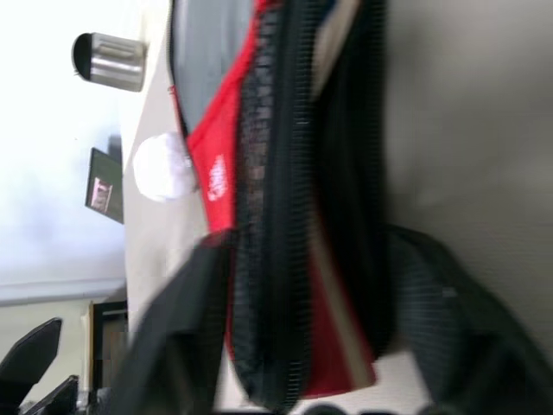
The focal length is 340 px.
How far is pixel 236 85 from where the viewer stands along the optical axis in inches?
5.30

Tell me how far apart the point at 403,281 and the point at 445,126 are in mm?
43

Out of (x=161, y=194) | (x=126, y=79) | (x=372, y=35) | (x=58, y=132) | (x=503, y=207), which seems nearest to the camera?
(x=503, y=207)

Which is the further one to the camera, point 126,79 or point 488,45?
point 126,79

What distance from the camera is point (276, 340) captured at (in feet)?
0.261

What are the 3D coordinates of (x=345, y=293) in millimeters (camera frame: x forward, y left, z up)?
(97, -21, -25)

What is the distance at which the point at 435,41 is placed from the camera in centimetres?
9.4

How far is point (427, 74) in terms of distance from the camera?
0.312 feet

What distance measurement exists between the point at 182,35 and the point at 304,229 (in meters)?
0.195

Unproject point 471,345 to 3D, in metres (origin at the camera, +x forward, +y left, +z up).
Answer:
(0.065, -0.038, -0.026)

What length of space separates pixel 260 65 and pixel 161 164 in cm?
18.0

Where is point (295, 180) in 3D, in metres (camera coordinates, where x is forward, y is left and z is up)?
(0.085, -0.006, 0.007)

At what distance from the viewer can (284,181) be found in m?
0.085

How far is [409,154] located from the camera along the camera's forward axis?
3.90 inches

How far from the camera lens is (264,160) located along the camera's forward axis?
0.282 ft

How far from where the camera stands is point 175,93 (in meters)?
0.235

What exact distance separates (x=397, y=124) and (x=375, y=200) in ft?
0.078

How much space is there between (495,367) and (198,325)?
2.24 inches

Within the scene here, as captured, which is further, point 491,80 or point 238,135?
point 238,135

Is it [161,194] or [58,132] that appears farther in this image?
[58,132]

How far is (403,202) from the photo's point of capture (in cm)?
10.1

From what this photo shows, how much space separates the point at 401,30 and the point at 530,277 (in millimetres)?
76

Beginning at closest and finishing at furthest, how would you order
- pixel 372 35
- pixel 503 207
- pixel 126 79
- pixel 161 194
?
pixel 503 207 → pixel 372 35 → pixel 161 194 → pixel 126 79
